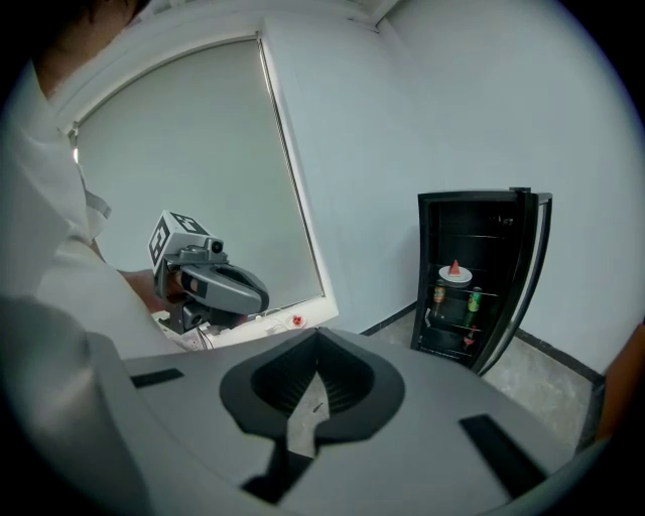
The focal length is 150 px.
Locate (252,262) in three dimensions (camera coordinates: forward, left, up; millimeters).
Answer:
(917, 445, -42)

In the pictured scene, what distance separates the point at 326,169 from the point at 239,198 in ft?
1.70

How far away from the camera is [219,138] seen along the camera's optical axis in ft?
2.13

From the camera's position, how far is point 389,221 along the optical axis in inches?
36.33

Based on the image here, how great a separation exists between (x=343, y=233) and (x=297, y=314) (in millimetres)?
660

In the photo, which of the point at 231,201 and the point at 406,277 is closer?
the point at 231,201

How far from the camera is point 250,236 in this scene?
0.87 meters

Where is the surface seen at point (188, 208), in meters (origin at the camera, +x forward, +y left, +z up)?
(0.707, 0.788, 0.282)

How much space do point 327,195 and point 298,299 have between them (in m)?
0.75

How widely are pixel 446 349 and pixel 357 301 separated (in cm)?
68.4

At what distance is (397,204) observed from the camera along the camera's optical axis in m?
0.91

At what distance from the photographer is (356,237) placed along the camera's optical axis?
0.88m

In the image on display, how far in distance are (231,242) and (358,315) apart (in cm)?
98.9

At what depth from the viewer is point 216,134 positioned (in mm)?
635

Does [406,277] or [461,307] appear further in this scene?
[406,277]

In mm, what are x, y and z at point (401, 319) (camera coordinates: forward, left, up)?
(1211, -705, -572)

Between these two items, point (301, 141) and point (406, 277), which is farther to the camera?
point (406, 277)

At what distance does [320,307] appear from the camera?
3.512ft

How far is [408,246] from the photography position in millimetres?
1032

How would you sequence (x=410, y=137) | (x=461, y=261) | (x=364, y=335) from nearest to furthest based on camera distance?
(x=461, y=261) → (x=410, y=137) → (x=364, y=335)

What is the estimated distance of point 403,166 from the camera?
2.816 feet

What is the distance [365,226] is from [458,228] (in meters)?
0.51

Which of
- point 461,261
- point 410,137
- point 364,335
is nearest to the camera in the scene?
point 461,261
